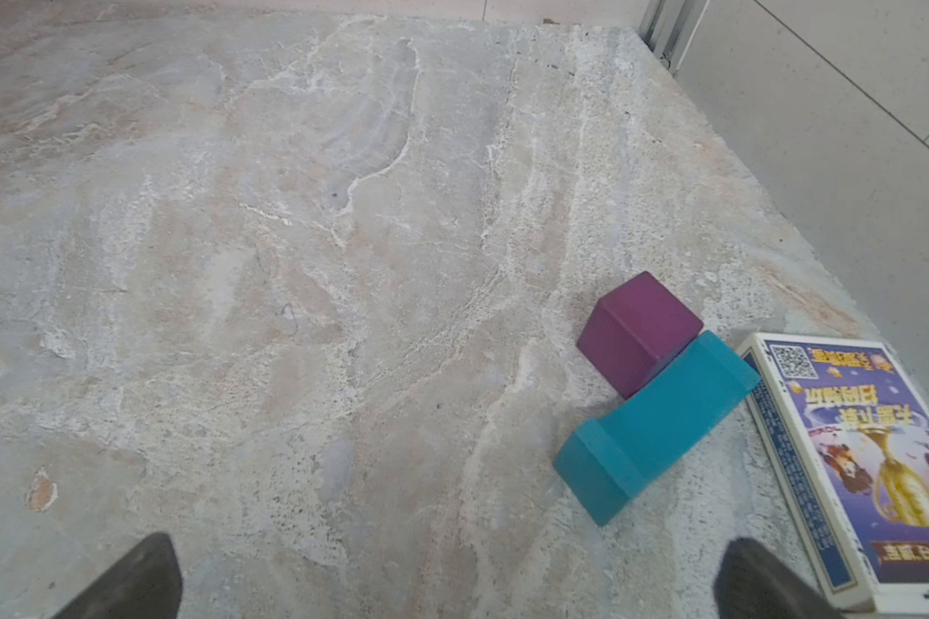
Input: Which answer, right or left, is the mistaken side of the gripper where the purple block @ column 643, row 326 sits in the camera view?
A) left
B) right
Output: A) left
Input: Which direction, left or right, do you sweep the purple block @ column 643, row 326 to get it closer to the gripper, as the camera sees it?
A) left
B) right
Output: A) left
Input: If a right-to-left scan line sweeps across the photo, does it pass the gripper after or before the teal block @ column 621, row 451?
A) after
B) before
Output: A) after
